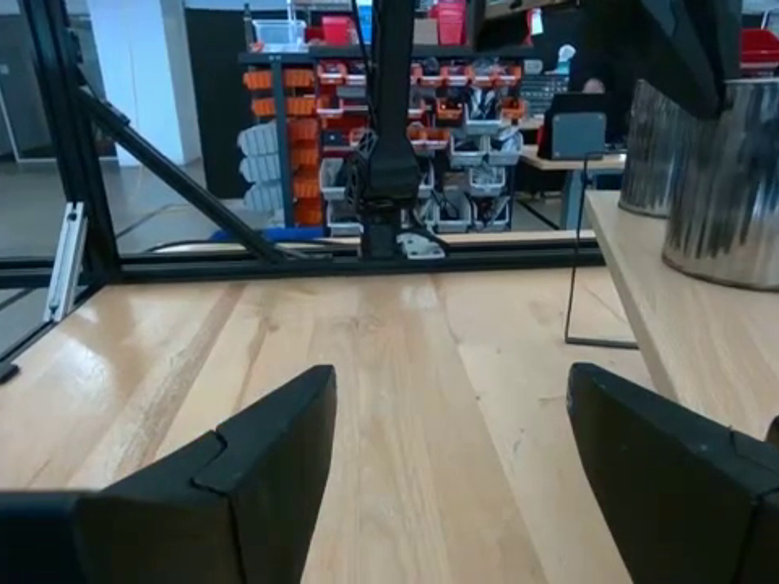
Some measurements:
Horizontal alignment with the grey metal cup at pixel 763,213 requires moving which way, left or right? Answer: right
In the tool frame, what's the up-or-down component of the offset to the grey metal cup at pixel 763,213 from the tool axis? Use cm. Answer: 1.0 cm up
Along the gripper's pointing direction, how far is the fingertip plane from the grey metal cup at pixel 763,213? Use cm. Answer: 12.3 cm
